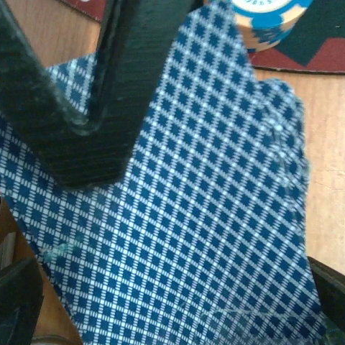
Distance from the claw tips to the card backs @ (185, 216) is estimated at 35 mm.
